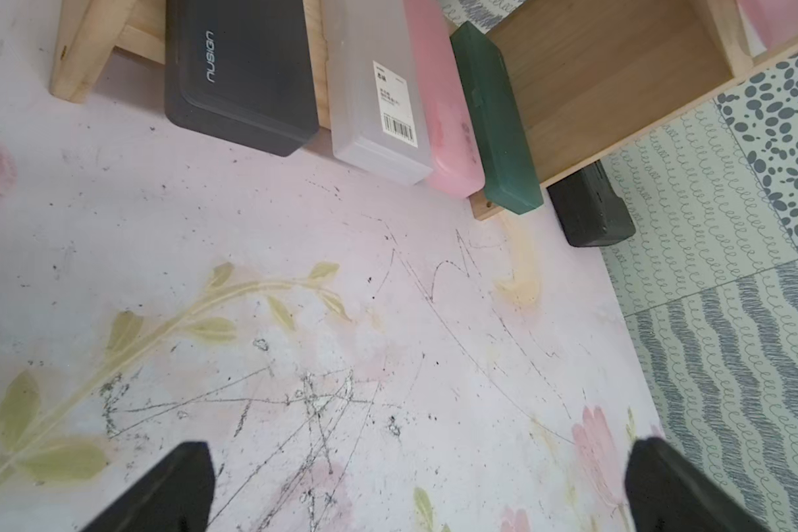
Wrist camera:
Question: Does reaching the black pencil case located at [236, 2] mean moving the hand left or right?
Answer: Looks like left.

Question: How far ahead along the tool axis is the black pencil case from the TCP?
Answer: Estimated 18.5 centimeters.

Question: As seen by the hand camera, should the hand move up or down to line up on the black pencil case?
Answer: It has to go up to point at the black pencil case.

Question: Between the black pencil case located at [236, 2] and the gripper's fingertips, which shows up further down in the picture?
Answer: In the picture, the gripper's fingertips appear further down.

